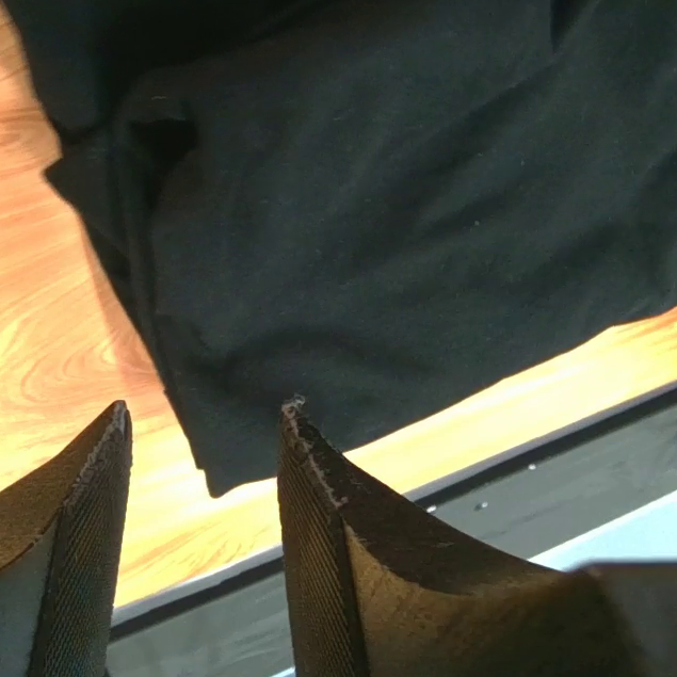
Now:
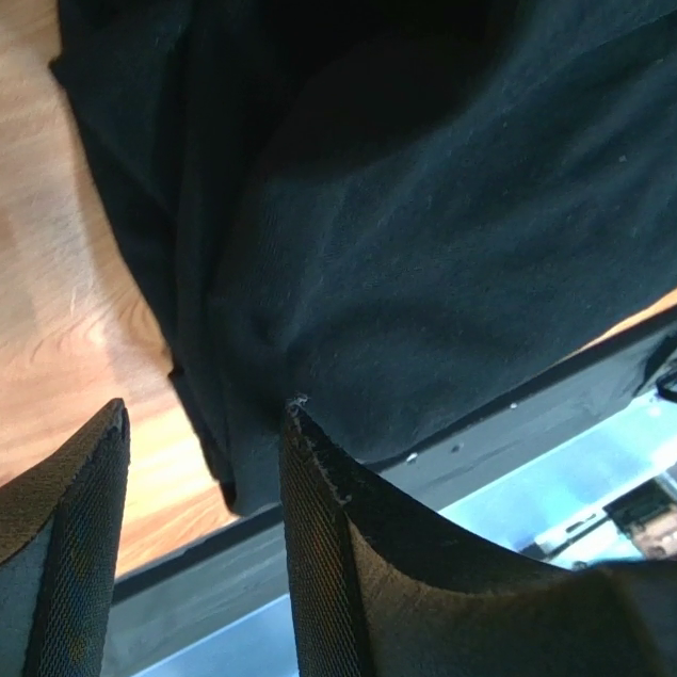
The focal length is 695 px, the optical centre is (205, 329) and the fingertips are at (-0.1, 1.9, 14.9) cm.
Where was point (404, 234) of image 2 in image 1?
[304, 276]
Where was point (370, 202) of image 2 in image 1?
[248, 246]
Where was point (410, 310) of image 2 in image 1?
[327, 335]
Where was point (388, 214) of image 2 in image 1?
[275, 258]
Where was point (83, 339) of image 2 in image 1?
[100, 358]
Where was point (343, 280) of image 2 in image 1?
[262, 309]
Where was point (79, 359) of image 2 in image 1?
[99, 374]
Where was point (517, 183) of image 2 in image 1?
[386, 241]
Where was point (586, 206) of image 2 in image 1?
[457, 258]
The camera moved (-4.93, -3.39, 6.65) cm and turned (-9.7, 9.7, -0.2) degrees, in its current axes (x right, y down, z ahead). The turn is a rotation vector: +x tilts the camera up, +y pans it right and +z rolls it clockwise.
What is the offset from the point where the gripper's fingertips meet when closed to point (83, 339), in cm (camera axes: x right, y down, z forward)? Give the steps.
Same point in image 1: (100, 358)
Lens distortion: small
Corrected for the turn = (100, 358) rotated by (9.7, -9.7, 0.2) degrees = (-26, 238)
Parallax in x = -26 - 83 = -109 px
Pixels from centre = -26 - 205 = -231 px
Depth = (focal length * move right - pixels from centre * move ahead) / parallax = (695 * (-4.93) - (-231) * 6.65) / (-109) = (-3426.35 - (-1536.15)) / (-109) = -1890.2 / (-109) = 17.3 cm
Right of the camera = (x - centre x) * depth / focal length = (83 - 205) * 17.3 / 695 = -3.0 cm
Down from the camera = (y - centre y) * depth / focal length = (339 - 329) * 17.3 / 695 = 0.2 cm
Offset = (right, down, depth) - fingertips = (-3.0, 0.2, 17.3) - (-0.1, 1.9, 14.9) = (-2.9, -1.7, 2.4) cm
Between the fingers? no
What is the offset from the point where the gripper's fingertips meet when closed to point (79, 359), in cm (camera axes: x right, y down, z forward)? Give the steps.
Same point in image 1: (99, 374)
Lens distortion: small
Corrected for the turn = (99, 374) rotated by (9.7, -9.7, 0.2) degrees = (-27, 255)
Parallax in x = -27 - 79 = -106 px
Pixels from centre = -27 - 205 = -232 px
Depth = (focal length * move right - pixels from centre * move ahead) / parallax = (695 * (-4.93) - (-232) * 6.65) / (-106) = (-3426.35 - (-1542.8)) / (-106) = -1883.55 / (-106) = 17.8 cm
Right of the camera = (x - centre x) * depth / focal length = (79 - 205) * 17.8 / 695 = -3.2 cm
Down from the camera = (y - centre y) * depth / focal length = (359 - 329) * 17.8 / 695 = 0.8 cm
Offset = (right, down, depth) - fingertips = (-3.2, 0.8, 17.8) - (-0.1, 1.9, 14.9) = (-3.1, -1.1, 2.9) cm
Between the fingers? no
